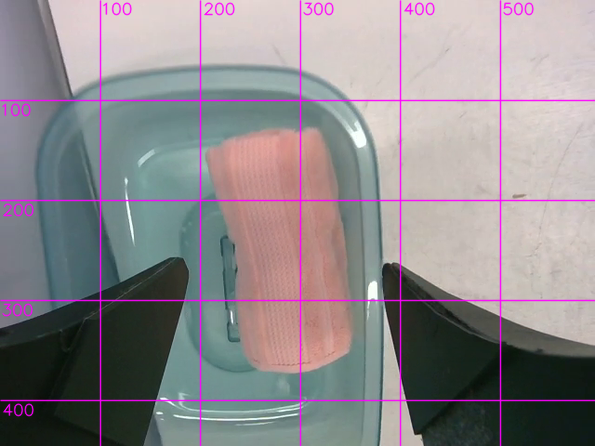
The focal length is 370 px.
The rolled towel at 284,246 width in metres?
0.082 metres.
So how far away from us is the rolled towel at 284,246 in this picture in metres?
0.262 metres.
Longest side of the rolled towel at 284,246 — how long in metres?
0.179 metres.
